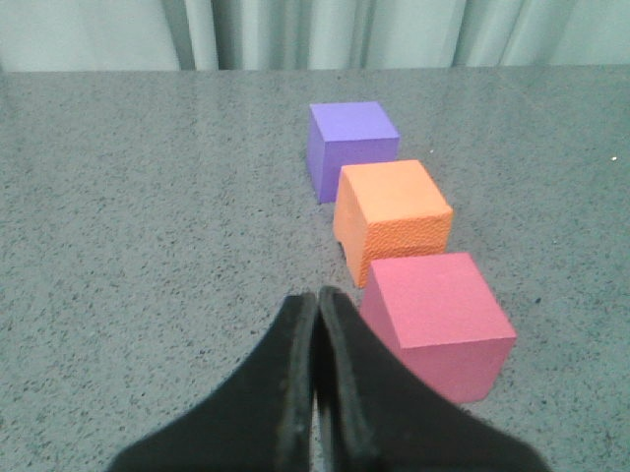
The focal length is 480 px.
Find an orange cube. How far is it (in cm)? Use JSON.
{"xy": [392, 211], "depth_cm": 30.3}
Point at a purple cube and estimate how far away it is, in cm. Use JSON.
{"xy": [348, 133], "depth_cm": 37.7}
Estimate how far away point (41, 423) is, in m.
0.248
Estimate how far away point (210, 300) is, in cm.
31.6
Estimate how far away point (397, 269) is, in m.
0.265
